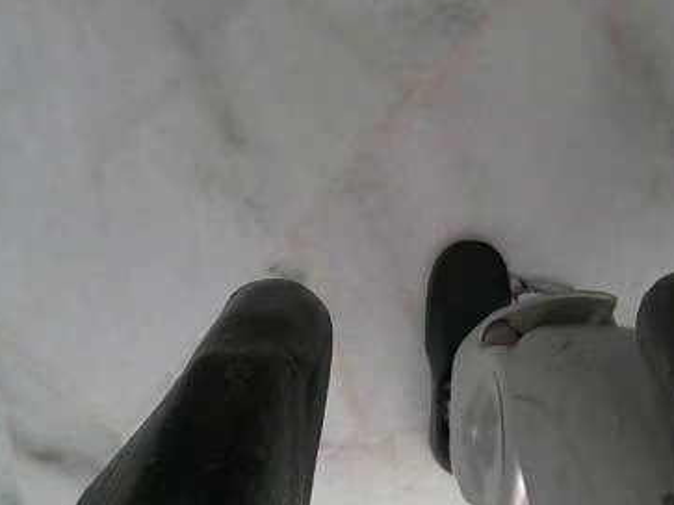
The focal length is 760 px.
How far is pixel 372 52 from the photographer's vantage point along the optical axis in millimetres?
626

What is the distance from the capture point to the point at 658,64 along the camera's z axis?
1.989 feet

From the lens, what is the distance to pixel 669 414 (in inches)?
3.46

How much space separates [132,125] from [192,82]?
6.0 cm

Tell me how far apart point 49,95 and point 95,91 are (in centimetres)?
3.8

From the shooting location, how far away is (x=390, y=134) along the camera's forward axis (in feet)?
2.054

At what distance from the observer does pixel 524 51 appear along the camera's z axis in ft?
2.016

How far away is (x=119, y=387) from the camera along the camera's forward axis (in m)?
0.659

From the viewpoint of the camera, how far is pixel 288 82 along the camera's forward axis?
63.4 centimetres

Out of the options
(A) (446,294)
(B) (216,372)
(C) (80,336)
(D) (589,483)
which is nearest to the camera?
(B) (216,372)

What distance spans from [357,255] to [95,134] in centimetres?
23.4

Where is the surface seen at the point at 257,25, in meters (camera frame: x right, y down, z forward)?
(-0.063, -0.183, 0.635)

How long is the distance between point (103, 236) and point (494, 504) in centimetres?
44.0

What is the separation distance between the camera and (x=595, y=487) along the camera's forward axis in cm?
16.6

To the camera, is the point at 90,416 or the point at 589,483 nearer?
the point at 589,483

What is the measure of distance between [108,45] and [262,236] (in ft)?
0.646

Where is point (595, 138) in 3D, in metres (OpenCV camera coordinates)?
(0.213, -0.095, 0.612)

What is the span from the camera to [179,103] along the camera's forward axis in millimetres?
644

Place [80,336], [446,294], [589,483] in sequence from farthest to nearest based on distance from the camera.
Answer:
[80,336], [446,294], [589,483]

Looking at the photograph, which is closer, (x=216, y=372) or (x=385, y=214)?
(x=216, y=372)

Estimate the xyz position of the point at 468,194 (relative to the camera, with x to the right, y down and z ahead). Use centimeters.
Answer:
(10.9, -4.8, 62.1)

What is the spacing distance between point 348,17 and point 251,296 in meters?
0.568
